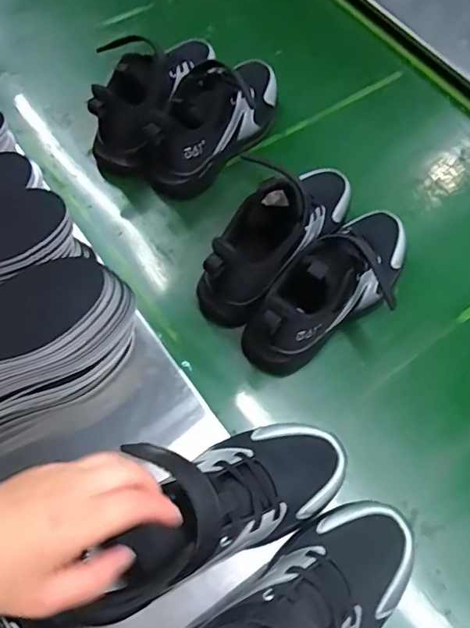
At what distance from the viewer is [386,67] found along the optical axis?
73.1 centimetres

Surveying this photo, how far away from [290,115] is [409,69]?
0.665 ft

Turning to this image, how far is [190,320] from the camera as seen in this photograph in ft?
1.836

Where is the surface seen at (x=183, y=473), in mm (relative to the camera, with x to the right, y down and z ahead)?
(-39, 121, 367)

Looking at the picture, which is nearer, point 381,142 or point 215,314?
point 215,314

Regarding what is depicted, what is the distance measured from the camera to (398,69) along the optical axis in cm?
73.4

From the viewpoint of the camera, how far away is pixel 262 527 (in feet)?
1.224

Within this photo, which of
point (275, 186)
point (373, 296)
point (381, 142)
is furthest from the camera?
point (381, 142)

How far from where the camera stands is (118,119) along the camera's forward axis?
0.586 m

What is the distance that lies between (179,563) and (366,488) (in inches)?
8.68

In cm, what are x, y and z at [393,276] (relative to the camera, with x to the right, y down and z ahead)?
(17.8, -4.1, 55.5)

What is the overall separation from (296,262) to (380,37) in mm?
477

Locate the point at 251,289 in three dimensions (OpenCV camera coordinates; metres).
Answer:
(0.017, -0.025, 0.518)

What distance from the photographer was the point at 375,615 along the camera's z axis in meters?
0.366

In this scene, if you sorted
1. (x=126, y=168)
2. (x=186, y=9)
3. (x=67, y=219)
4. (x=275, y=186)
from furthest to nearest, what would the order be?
(x=186, y=9) > (x=126, y=168) > (x=275, y=186) > (x=67, y=219)

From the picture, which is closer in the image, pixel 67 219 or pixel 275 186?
pixel 67 219

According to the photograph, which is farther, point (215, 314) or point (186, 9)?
point (186, 9)

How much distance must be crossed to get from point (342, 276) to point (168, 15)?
1.833ft

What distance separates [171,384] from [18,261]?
0.182 meters

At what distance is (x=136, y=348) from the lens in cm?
50.8

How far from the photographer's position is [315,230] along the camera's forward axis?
0.540 metres

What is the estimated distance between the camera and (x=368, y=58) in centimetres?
73.4

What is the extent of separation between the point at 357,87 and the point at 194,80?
10.12 inches
